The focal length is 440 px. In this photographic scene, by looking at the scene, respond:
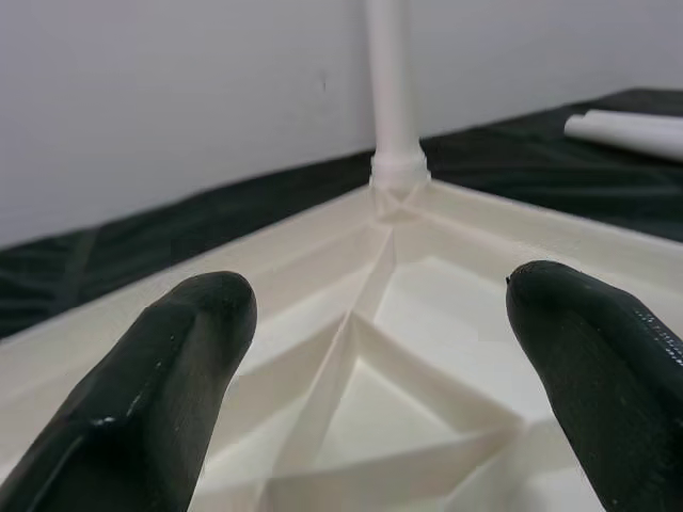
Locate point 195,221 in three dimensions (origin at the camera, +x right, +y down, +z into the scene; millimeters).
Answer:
(-163, -37, 472)

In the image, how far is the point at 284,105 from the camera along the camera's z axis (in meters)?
0.498

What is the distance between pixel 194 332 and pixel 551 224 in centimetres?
30.6

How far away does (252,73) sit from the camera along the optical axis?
472 millimetres

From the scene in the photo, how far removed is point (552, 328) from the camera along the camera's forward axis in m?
0.084

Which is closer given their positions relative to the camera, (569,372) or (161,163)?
(569,372)

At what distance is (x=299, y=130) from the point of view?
0.517m

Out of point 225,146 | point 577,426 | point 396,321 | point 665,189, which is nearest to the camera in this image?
point 577,426

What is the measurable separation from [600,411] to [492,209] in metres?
0.295

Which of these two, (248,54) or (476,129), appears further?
(476,129)

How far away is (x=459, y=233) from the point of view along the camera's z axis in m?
0.353

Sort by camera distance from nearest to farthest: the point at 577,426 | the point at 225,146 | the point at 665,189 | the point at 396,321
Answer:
1. the point at 577,426
2. the point at 396,321
3. the point at 665,189
4. the point at 225,146

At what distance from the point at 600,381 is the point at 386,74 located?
31.9cm

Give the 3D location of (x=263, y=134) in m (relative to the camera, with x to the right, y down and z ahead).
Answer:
(-0.096, -0.139, 0.503)

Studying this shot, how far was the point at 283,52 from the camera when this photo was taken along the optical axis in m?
0.475

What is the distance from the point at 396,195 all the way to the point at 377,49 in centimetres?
11.7

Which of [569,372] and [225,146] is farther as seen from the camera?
[225,146]

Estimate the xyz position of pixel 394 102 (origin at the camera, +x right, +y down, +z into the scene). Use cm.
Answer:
(3.9, -12.3, 35.1)

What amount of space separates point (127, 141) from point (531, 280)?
46.7 cm

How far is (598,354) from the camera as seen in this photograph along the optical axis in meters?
0.070

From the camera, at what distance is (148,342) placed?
6.6 cm

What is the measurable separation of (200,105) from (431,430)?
40.8cm

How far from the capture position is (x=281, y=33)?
46.6 centimetres
